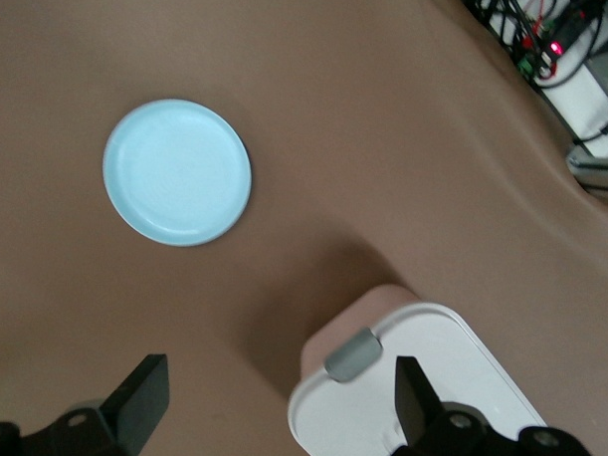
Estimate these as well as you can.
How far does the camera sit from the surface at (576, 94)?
I'd say 21.0 inches.
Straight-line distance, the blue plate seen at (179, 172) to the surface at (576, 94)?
Estimated: 22.0 inches.
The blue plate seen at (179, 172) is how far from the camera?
I'd say 20.1 inches.
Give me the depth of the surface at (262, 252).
The depth is 21.6 inches.
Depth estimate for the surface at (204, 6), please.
I'd say 18.8 inches.
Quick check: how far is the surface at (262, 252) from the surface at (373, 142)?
8.5 inches
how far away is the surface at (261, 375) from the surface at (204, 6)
Somewhere around 20.3 inches.
